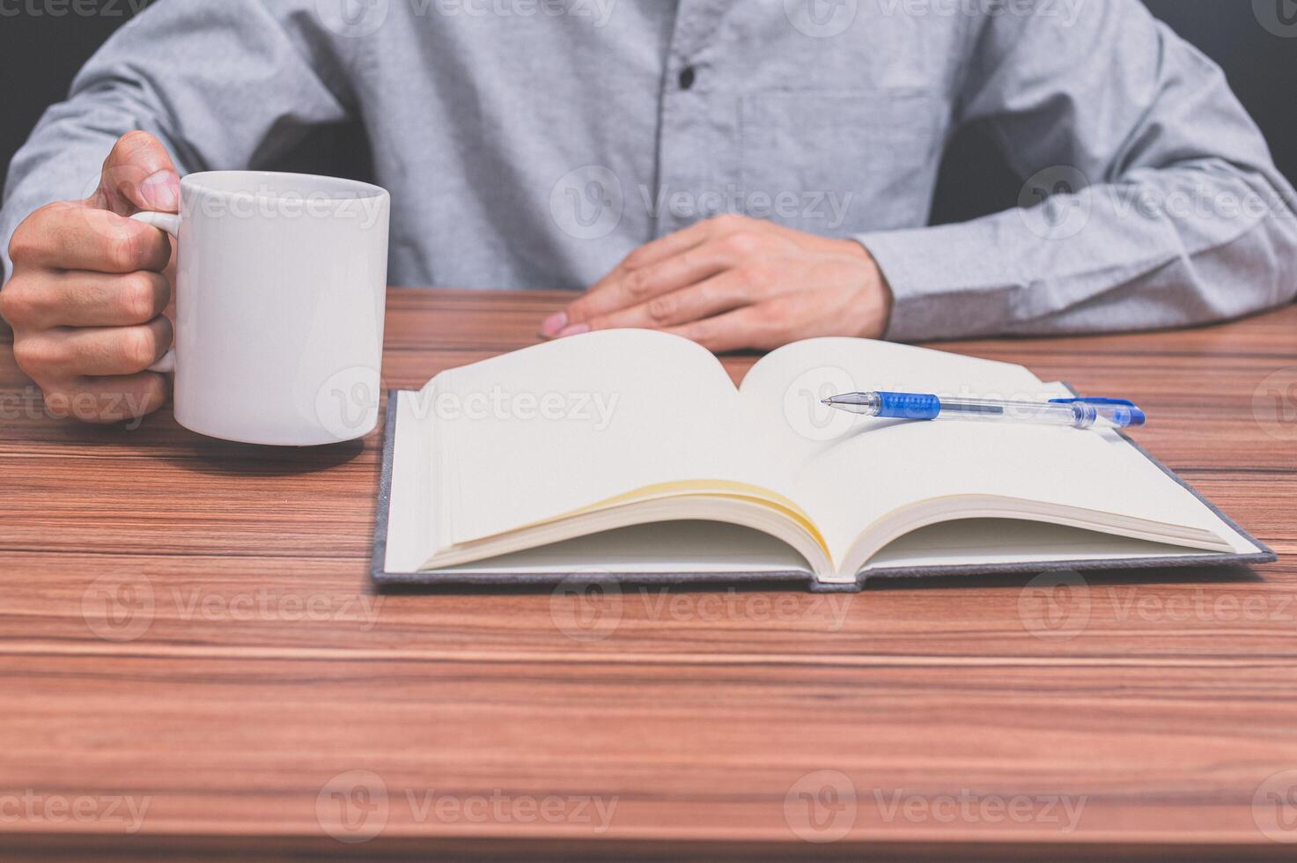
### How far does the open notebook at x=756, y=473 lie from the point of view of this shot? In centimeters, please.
approx. 56.1 cm

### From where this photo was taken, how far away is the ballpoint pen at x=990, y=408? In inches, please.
approx. 25.0 in

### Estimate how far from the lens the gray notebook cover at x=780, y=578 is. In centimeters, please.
approx. 55.5 cm

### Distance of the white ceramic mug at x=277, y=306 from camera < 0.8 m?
yes

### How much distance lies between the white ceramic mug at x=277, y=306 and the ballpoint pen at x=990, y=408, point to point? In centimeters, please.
approx. 26.7 cm

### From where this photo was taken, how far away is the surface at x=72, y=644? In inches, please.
approx. 20.1 in

